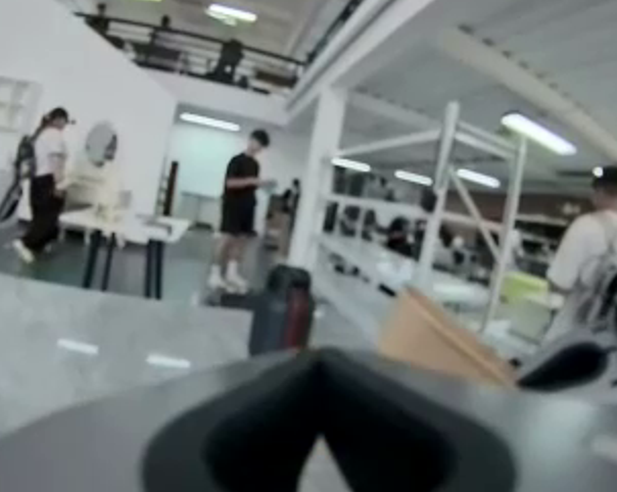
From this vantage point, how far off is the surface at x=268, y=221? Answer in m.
6.158 m
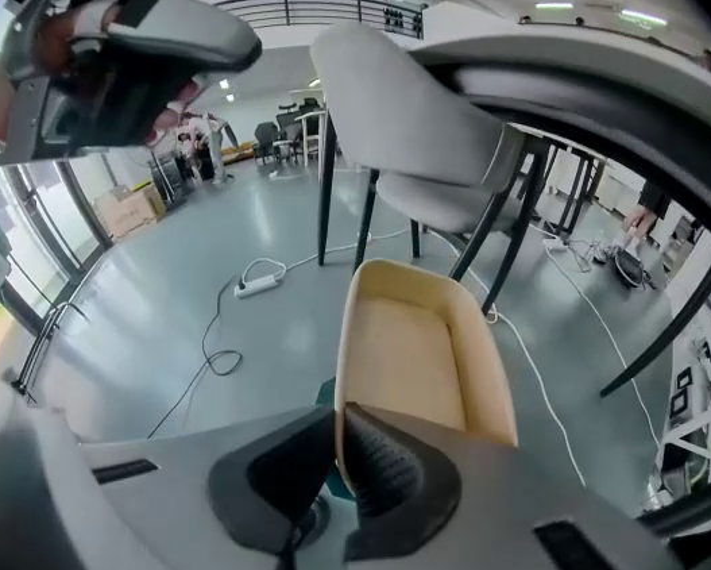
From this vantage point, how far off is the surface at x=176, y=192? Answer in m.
2.594 m
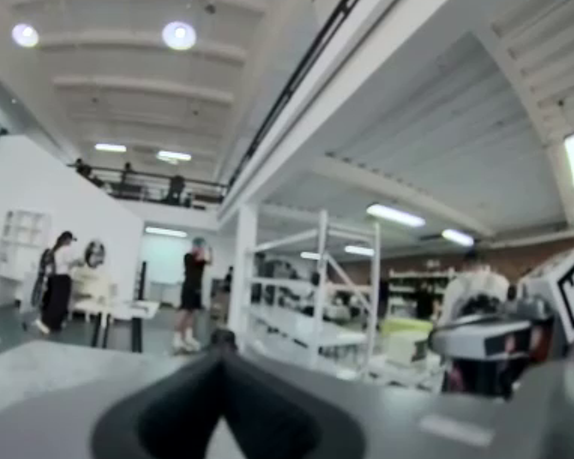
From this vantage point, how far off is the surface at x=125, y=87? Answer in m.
4.559 m
